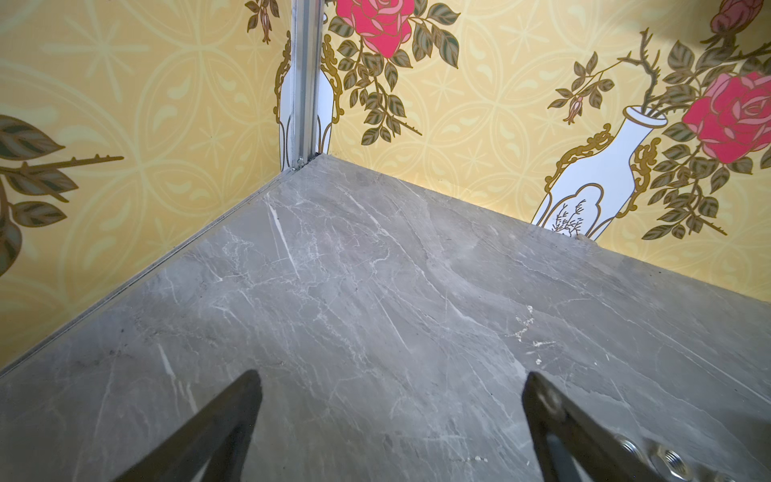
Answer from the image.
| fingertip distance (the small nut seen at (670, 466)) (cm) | 27.6 |
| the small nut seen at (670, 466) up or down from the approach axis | down |
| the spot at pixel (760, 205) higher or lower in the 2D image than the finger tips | higher |
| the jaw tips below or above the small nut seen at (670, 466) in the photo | above |
